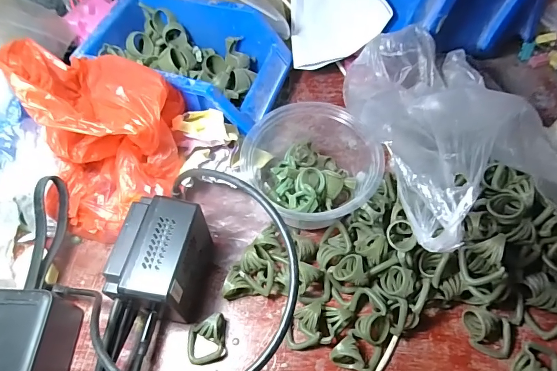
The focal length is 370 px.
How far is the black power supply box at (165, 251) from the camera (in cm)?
28.7
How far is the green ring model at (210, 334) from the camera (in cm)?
28.8
